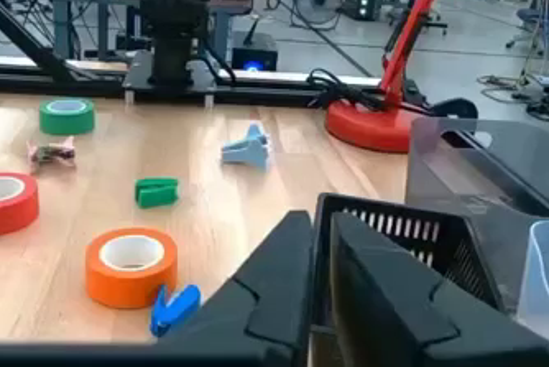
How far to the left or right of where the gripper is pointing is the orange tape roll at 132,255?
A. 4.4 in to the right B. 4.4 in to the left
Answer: B
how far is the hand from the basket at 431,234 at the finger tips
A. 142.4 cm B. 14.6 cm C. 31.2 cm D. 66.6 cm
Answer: C
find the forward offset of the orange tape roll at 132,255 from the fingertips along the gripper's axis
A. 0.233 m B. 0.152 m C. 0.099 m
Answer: A
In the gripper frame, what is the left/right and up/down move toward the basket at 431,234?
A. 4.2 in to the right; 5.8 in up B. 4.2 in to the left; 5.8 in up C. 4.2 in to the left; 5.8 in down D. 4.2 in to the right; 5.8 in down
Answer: D
